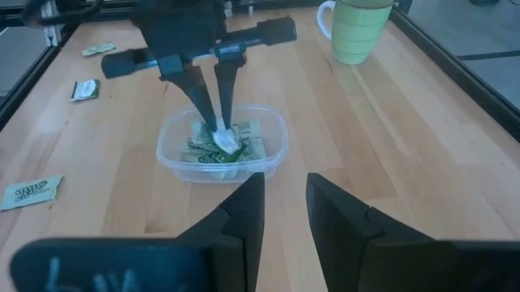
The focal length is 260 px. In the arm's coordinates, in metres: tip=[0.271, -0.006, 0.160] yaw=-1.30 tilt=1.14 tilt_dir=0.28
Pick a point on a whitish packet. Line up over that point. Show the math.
Whitish packet: at (221, 142)
Going straight down, the gripper lands: below the picture
Gap right in the picture ≈ -0.057 m
Gap up in the picture ≈ 0.153 m
Picture right, in the arm's axes = (cos(yaw), sin(yaw)) = (cos(-1.30), sin(-1.30)) = (0.267, -0.964)
Picture up, in the arm's axes = (-sin(yaw), cos(yaw)) = (0.964, 0.267)
Move = gap right × picture right + gap up × picture up = -0.057 × (0.267, -0.964) + 0.153 × (0.964, 0.267) = (0.132, 0.096) m
New position = tip + move = (0.271, -0.006) + (0.132, 0.096) = (0.403, 0.090) m
Length of the move = √(0.132² + 0.096²) = 0.163 m
Already lined up (within 0.02 m)? 0.163 ≥ 0.02, so no
